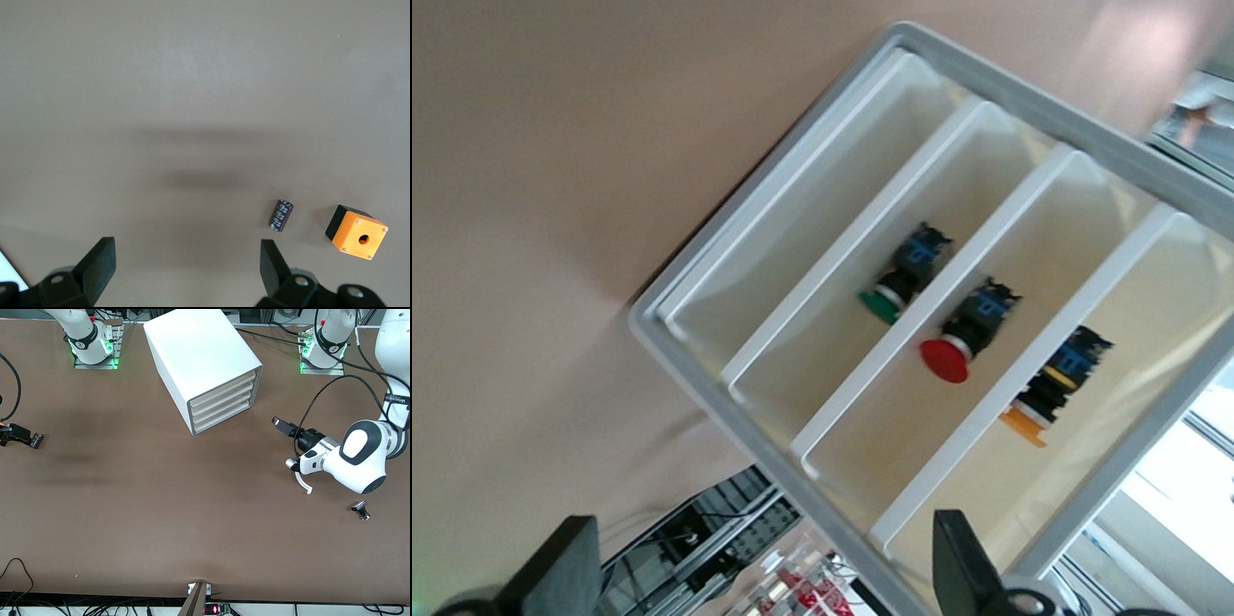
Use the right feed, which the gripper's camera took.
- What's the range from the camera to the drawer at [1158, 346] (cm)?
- 45.5 cm.
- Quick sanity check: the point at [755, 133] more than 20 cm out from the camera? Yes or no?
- Yes.
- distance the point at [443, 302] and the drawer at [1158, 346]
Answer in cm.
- 48.7 cm.
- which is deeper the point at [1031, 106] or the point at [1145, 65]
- The point at [1145, 65].
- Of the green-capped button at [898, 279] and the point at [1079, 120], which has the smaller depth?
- The point at [1079, 120].
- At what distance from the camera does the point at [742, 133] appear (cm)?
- 37.0 cm.
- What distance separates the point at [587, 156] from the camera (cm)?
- 29.7 cm.
